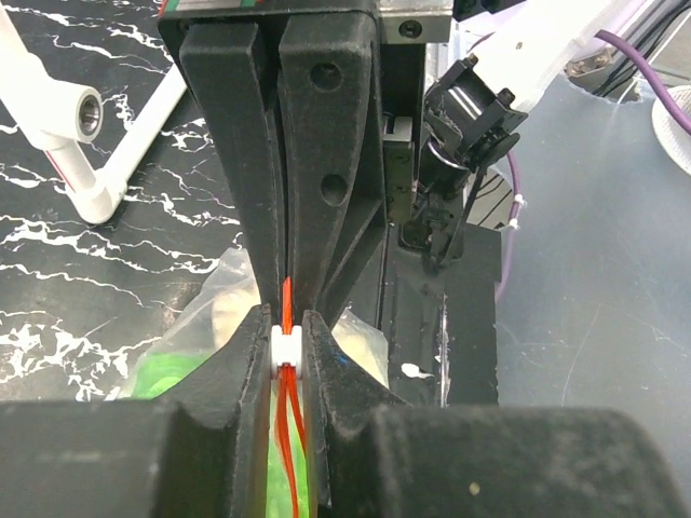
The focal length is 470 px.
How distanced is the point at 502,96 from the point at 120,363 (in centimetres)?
39.3

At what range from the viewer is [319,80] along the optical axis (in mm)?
118

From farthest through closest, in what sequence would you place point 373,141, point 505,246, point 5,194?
point 505,246, point 5,194, point 373,141

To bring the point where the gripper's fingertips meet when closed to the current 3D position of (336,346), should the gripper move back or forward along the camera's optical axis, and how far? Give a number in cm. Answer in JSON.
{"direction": "back", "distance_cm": 4.2}

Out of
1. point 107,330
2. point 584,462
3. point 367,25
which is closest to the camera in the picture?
point 584,462

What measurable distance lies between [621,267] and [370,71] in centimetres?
54.9

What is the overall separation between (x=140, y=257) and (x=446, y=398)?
0.313 meters

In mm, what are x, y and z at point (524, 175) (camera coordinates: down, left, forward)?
(-103, -217, 599)

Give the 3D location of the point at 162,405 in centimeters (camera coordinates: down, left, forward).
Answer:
(1.2, 1.5, 3.7)

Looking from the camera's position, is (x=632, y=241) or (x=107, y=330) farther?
(x=632, y=241)

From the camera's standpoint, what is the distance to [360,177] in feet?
0.542

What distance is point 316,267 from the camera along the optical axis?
0.149 m

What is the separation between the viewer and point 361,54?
0.111 metres

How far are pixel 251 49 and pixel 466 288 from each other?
0.422 metres

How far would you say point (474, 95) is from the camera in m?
0.422

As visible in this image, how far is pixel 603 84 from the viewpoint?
0.710 m

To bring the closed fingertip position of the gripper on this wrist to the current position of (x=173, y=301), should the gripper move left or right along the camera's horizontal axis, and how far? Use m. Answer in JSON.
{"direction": "left", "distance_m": 0.138}

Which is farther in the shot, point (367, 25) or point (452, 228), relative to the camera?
point (452, 228)

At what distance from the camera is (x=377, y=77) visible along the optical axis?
0.126 m

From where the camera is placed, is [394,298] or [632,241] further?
[632,241]

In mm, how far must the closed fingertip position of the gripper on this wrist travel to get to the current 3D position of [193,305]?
293

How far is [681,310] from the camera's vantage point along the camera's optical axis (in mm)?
561

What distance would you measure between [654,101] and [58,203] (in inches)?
31.57

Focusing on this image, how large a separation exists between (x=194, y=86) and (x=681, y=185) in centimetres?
72.5

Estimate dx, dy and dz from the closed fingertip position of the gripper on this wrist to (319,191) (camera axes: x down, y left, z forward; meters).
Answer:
(-0.039, -0.011, -0.010)

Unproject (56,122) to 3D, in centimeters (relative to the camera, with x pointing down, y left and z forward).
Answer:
(-9.1, 19.2, 29.1)

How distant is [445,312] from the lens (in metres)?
0.480
